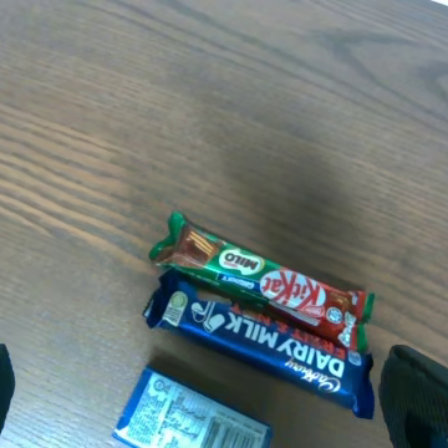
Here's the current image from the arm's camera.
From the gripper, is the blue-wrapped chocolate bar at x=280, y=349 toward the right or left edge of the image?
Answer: Right
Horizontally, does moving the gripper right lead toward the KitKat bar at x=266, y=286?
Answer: Yes
